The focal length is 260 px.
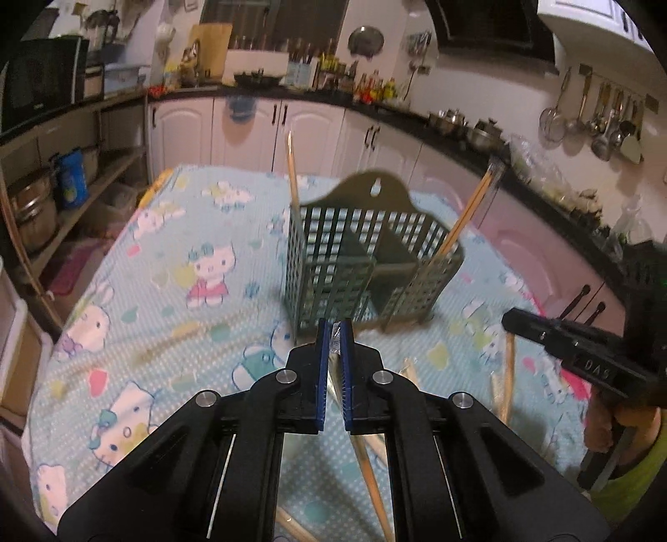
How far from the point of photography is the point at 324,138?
152.3 centimetres

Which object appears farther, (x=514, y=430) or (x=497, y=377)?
(x=497, y=377)

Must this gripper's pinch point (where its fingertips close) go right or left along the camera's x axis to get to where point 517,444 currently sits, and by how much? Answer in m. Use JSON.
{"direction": "right", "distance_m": 0.049}

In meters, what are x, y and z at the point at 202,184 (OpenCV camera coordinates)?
(-0.280, -0.174, 0.481)

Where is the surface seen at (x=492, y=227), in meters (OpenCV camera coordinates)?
(0.446, -0.106, 0.614)

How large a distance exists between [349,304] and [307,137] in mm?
1515

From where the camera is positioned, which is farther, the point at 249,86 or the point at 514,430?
the point at 249,86

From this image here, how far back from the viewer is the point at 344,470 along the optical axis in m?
0.164

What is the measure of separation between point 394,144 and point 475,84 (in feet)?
2.499

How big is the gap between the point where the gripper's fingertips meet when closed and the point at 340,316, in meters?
0.128

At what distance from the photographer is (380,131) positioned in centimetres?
111.7

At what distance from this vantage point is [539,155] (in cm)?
47.4

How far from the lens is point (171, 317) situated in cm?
23.9

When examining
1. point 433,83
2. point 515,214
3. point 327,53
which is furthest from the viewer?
point 327,53

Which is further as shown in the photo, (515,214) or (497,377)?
(515,214)

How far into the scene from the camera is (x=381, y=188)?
257 mm

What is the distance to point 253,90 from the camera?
1.194 meters

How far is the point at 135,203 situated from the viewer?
986 millimetres

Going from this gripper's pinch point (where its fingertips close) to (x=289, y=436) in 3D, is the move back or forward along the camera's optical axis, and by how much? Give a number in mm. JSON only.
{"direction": "forward", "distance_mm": 49}

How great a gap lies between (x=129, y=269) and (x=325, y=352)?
326mm

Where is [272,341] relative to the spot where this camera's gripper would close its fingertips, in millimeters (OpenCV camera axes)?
(-62, 42, 120)

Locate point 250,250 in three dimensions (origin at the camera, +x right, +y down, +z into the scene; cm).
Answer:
(-11.9, -2.1, 35.6)

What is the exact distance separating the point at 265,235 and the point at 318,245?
148mm

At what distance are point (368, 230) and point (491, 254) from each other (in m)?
0.401

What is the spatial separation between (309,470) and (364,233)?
0.807 feet

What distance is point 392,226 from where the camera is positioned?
0.957 feet

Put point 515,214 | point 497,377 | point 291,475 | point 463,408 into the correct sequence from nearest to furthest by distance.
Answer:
point 463,408 < point 291,475 < point 497,377 < point 515,214
